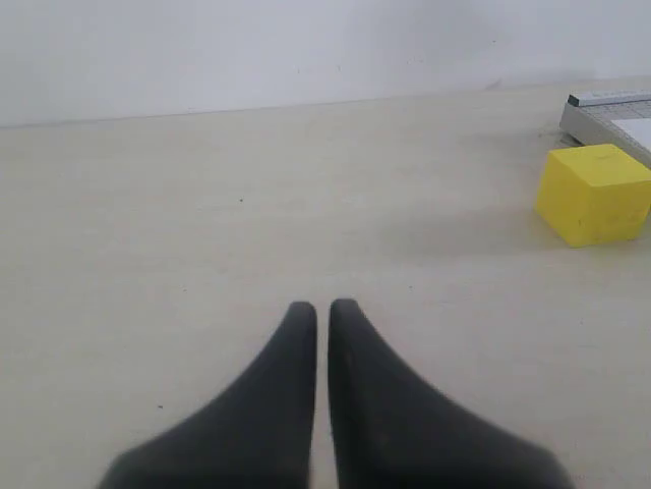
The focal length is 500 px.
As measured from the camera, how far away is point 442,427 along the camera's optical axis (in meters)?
0.065

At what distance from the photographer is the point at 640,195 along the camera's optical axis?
39.2 cm

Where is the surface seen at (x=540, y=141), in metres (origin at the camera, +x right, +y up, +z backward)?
(0.247, 0.092, -0.574)

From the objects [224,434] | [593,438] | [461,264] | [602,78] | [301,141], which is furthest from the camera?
[602,78]

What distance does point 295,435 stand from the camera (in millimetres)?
63

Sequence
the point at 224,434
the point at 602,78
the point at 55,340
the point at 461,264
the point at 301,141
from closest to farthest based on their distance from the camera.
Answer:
the point at 224,434
the point at 55,340
the point at 461,264
the point at 301,141
the point at 602,78

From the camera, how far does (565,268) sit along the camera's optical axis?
0.389m

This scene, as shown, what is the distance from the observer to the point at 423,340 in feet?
1.076

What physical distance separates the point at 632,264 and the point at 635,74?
475mm

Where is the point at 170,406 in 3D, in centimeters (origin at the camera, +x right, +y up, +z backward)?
(-8.7, -10.6, -28.9)

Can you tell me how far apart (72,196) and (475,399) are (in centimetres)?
39.5

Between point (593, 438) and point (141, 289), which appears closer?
point (593, 438)

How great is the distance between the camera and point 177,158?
1.764ft

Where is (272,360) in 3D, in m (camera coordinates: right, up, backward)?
(-0.009, -0.024, -0.086)

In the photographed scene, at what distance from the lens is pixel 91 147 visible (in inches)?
22.08

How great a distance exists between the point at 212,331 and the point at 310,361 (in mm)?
265

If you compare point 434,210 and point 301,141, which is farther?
point 301,141

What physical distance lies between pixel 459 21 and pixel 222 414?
66.9 cm

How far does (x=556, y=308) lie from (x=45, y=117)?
612 millimetres

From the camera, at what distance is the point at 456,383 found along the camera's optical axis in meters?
0.301

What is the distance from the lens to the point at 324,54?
2.110 ft

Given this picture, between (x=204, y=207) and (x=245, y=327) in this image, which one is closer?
(x=245, y=327)

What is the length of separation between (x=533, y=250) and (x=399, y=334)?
0.151 m
